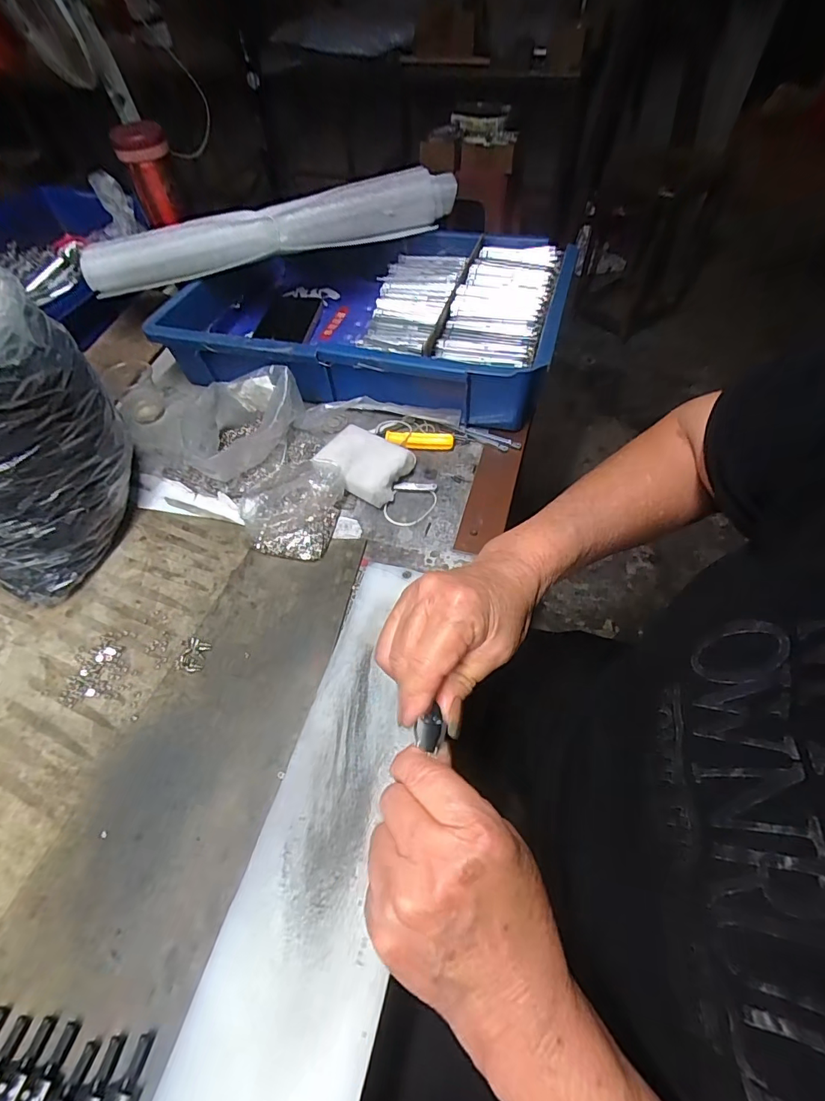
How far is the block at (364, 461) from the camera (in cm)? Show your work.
Endpoints: (320, 449), (393, 498)
True span ≈ 8.4 cm
Span in pixels = √((393 - 320)² + (498 - 449)²) = 88 px
Focal length ≈ 470 px
Distance from the camera = focal length × true span / span in pixels = 470 × 8.4 / 88 = 44.9 cm
